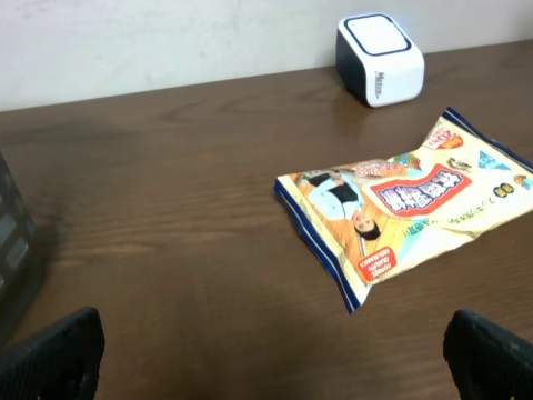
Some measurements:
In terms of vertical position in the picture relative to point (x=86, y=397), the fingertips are further up.
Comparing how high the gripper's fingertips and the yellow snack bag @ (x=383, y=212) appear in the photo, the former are lower.
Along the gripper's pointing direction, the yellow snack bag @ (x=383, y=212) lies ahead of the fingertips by 18 centimeters.
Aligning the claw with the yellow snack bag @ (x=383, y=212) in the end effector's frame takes 9 centimeters to the right and 6 centimeters down.
